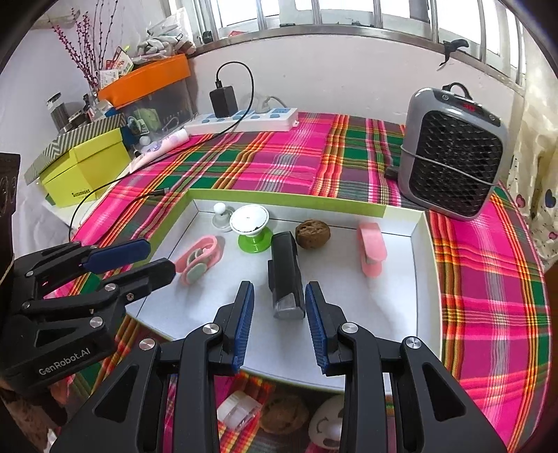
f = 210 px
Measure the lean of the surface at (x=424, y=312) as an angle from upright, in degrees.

1

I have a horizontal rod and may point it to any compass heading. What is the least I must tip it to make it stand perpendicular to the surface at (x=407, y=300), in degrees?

89

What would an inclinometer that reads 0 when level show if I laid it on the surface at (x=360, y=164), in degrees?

0

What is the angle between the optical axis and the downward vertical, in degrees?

43

